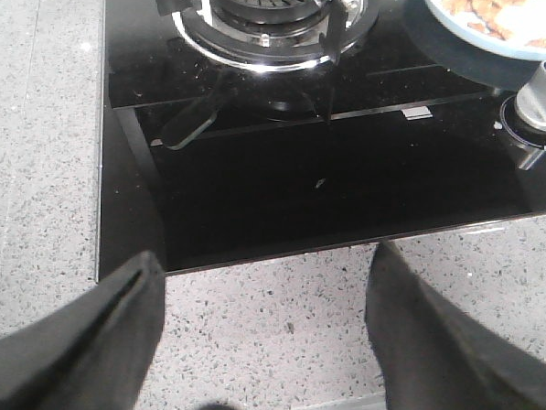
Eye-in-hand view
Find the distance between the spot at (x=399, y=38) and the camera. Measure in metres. 0.377 metres
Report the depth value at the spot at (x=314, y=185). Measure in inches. 12.0 inches
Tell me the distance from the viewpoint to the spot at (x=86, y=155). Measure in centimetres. 32.3 centimetres
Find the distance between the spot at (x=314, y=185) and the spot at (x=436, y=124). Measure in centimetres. 10.6 centimetres
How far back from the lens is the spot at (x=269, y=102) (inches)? 13.5 inches
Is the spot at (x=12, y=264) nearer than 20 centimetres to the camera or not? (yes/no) no
